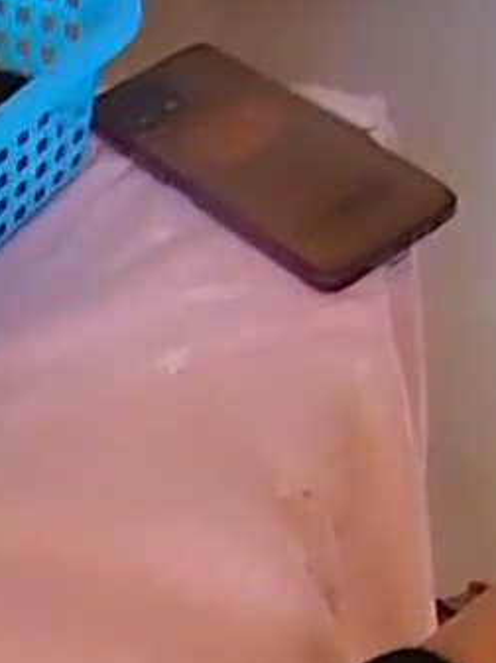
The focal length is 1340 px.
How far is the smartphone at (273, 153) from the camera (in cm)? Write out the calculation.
Edge pixels: (136, 74), (403, 252)
True size parallel to the image plane ≈ 13.8 cm
Size in the image = √((403 − 136)² + (252 − 74)²) = 321 px
Distance from the camera = focal length × true size ÷ size in the image = 1340 × 13.8 ÷ 321 = 57.6 cm
